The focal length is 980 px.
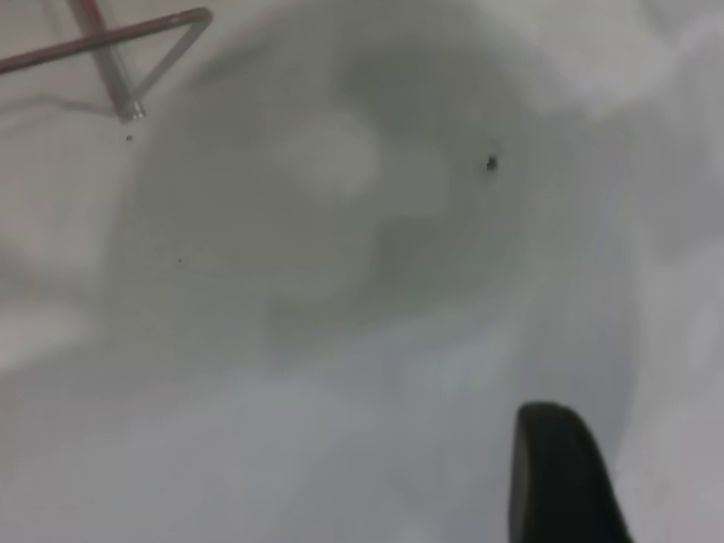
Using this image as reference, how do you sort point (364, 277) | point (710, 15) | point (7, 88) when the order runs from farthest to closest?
point (710, 15) → point (364, 277) → point (7, 88)

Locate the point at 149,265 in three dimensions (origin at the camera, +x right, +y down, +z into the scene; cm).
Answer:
(-6.0, -0.2, 27.7)

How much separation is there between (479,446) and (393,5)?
14.8 centimetres

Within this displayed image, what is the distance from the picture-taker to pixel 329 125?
0.307m

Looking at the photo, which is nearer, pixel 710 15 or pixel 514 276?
pixel 514 276

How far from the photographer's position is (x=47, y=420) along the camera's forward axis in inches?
10.27

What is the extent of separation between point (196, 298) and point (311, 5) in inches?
3.95

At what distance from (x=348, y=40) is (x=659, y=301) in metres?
0.152

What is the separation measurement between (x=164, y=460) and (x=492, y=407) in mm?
113

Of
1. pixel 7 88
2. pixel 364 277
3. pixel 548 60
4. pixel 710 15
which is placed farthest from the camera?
pixel 710 15

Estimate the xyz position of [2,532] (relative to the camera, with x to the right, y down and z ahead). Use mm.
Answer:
(-92, 67, 254)

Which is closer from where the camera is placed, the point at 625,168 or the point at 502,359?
the point at 502,359

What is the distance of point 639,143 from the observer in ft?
1.209

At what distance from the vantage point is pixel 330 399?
301mm

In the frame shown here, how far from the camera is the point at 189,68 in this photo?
0.287 m

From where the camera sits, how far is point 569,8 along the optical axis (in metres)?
0.357

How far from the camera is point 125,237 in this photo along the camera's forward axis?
0.274 meters

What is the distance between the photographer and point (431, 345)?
31.9 centimetres

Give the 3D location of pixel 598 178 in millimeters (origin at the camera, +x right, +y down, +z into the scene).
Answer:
(86, -34, 358)

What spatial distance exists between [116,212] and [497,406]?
14.1 cm

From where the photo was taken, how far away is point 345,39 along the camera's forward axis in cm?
31.2

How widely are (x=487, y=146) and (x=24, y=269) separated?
15.8cm

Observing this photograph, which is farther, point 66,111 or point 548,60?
point 548,60
